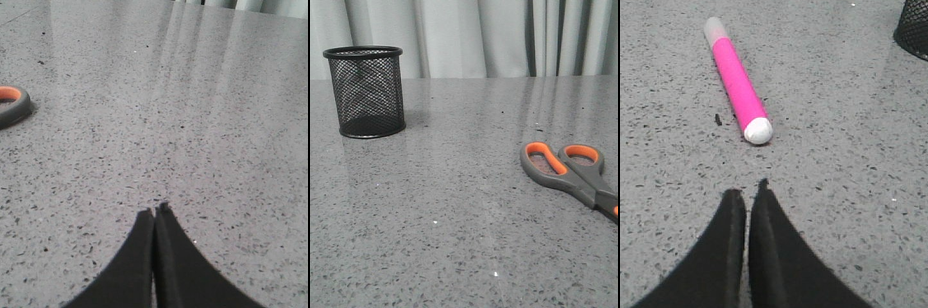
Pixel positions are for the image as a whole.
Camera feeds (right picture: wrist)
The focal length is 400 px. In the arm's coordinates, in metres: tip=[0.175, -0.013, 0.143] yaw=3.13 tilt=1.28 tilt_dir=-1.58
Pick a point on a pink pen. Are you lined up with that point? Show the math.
Pink pen: at (737, 83)
Spot straight below the gripper: (743, 297)
Error right in the image ≈ -0.005 m
Error up in the image ≈ 0.123 m
Image right, in the arm's axes = (cos(yaw), sin(yaw)) = (cos(3.13), sin(3.13)) = (-1.000, 0.012)
Image up, in the arm's axes = (-sin(yaw), cos(yaw)) = (-0.012, -1.000)
Move = error right * image right + error up * image up = -0.005 * (-1.000, 0.012) + 0.123 * (-0.012, -1.000) = (0.004, -0.123) m
Goal = tip + move = (0.175, -0.013) + (0.004, -0.123) = (0.179, -0.136) m
Length of the move = sqrt(0.004^2 + (-0.123)^2) = 0.123 m
Lined up (within 0.02 m)? 0.123 >= 0.02, so no
